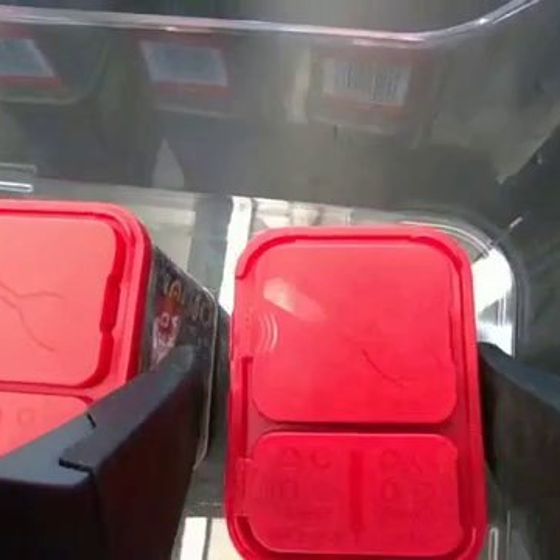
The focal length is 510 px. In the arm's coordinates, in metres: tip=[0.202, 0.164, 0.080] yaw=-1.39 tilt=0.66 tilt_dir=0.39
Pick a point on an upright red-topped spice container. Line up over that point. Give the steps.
Upright red-topped spice container: at (355, 366)
Going straight down, the gripper lands at: (334, 373)
Offset right in the image ≈ 0.006 m
Offset up in the image ≈ 0.000 m
Image right, in the arm's axes = (cos(yaw), sin(yaw)) = (cos(-1.39), sin(-1.39)) = (0.180, -0.984)
Image up, in the arm's axes = (-sin(yaw), cos(yaw)) = (0.984, 0.180)
Move = offset right × image right + offset up × image up = 0.006 × (0.180, -0.984) + 0.000 × (0.984, 0.180) = (0.001, -0.006) m
Target = tip + move = (0.202, 0.164) + (0.001, -0.006) = (0.203, 0.158) m
Distance to move = √(0.001² + (-0.006)²) = 0.006 m
Lined up before moving (within 0.02 m)? 0.006 < 0.02, so yes
